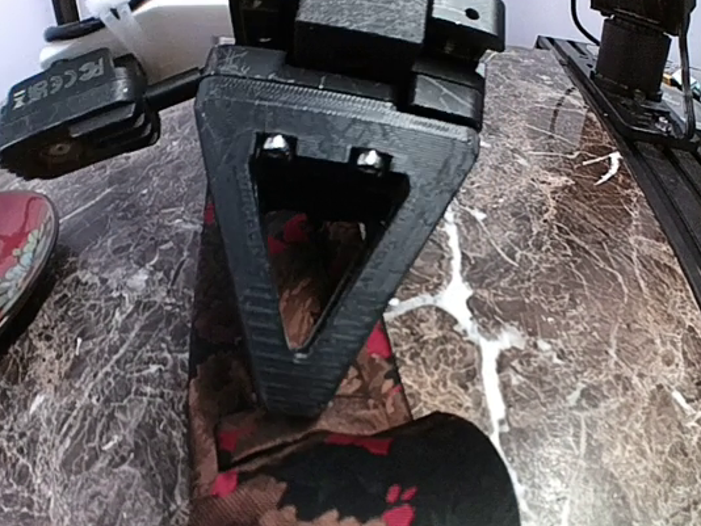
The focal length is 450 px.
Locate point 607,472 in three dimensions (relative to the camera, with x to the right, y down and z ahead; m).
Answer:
(0.076, 0.062, 0.109)

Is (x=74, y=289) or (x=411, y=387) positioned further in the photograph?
(x=74, y=289)

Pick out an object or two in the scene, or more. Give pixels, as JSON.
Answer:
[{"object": "tie", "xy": [347, 499]}]

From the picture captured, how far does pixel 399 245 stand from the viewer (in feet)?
0.335

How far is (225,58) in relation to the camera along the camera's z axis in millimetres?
99

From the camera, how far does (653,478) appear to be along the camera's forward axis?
0.344 ft

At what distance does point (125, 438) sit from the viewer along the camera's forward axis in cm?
12.5

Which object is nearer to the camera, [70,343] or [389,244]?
[389,244]

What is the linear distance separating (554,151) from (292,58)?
209mm

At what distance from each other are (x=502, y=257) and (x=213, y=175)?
0.128 meters

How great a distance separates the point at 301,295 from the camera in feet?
0.391

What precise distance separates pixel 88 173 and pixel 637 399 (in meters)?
0.322

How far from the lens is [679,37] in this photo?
25.5 cm

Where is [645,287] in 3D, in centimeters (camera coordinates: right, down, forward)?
(12.6, 1.0, 16.5)

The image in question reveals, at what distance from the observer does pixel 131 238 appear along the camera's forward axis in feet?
0.672

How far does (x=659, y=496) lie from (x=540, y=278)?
0.320ft

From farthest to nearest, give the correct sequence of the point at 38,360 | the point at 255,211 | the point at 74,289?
the point at 74,289 > the point at 38,360 > the point at 255,211

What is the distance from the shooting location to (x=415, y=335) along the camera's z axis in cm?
15.4
